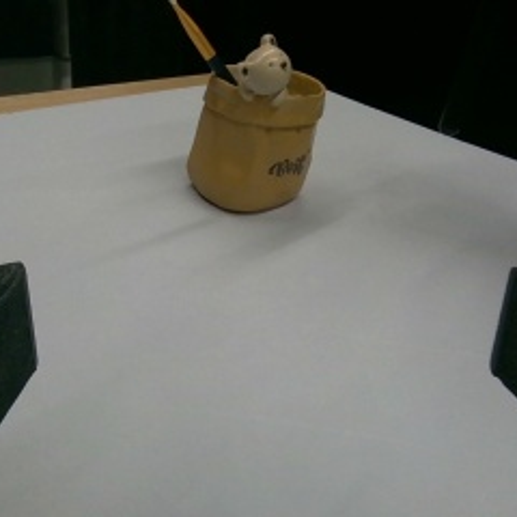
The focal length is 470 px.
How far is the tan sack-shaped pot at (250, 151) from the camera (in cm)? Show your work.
Physical size ≈ 7.4 cm
Opposite edges: (200, 126), (311, 152)
Size in the image = √((311 − 200)² + (152 − 126)²) = 114 px
Depth = focal length × physical size / size in the image = 470 × 7.4 / 114 = 30.5 cm
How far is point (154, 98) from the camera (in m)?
0.49
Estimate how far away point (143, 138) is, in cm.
39.6
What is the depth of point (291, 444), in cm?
17.6
